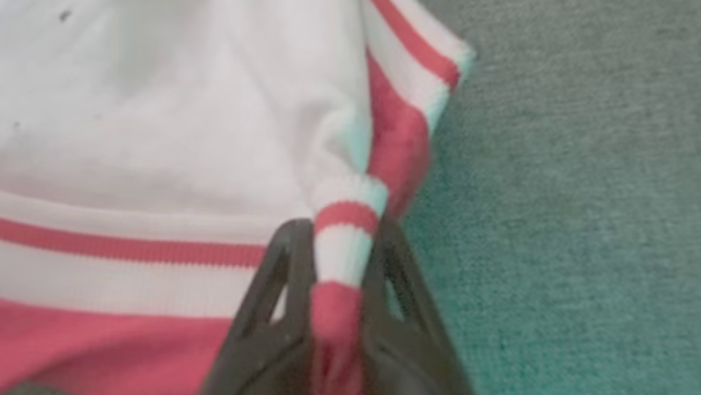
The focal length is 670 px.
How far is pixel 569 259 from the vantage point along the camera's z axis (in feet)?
0.40

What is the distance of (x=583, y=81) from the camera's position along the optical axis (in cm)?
13.1

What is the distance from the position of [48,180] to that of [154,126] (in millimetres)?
23

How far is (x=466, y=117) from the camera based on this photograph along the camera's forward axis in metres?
0.13

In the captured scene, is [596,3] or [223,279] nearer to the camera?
[223,279]

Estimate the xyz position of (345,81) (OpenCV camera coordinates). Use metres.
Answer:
(-0.001, -0.020, 0.114)

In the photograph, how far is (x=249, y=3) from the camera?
0.13m

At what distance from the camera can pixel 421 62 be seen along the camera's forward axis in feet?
0.41

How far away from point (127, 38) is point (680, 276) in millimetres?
111

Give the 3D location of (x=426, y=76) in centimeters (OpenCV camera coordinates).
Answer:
(1.4, -2.2, 12.3)

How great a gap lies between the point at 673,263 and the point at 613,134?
0.03m

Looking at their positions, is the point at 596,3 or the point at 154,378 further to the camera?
the point at 596,3

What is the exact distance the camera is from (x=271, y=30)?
0.13 meters

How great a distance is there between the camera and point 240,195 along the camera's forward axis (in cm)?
11.7

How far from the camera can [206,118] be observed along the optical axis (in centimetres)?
12.3

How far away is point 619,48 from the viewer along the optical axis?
0.435ft

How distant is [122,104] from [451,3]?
7.1cm

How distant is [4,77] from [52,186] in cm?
2.5

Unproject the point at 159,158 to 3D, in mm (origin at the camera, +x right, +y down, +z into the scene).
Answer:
(-35, -7, 120)

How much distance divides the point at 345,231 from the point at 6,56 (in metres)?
0.08
